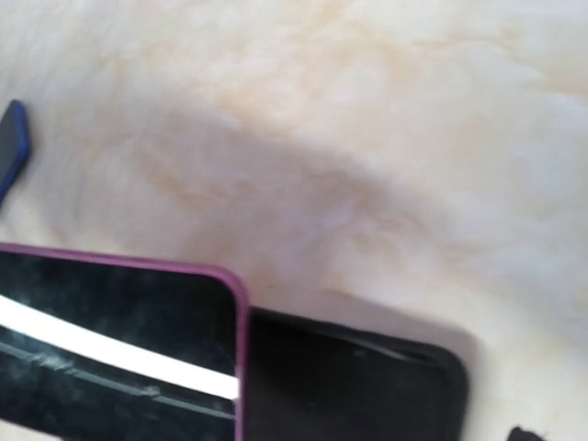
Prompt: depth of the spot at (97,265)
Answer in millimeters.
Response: 137 mm

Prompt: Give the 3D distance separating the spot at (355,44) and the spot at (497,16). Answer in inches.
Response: 2.3 in

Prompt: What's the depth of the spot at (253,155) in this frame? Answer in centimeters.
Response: 21.0 cm

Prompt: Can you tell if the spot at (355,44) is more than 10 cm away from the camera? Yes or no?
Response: yes

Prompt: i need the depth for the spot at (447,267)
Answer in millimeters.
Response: 154 mm

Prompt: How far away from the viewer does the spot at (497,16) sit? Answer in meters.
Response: 0.157 m

